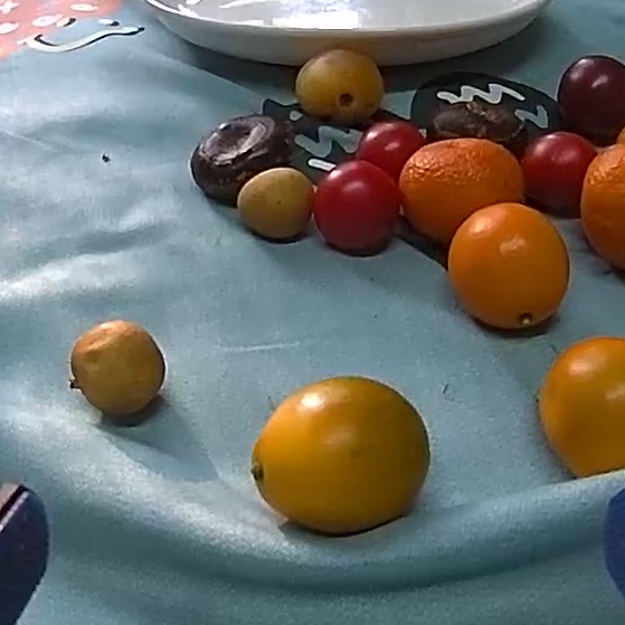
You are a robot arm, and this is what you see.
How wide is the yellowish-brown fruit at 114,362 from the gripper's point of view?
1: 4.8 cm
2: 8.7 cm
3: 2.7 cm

3: 2.7 cm

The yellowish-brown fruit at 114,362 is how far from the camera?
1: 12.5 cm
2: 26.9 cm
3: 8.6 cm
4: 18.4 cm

4: 18.4 cm

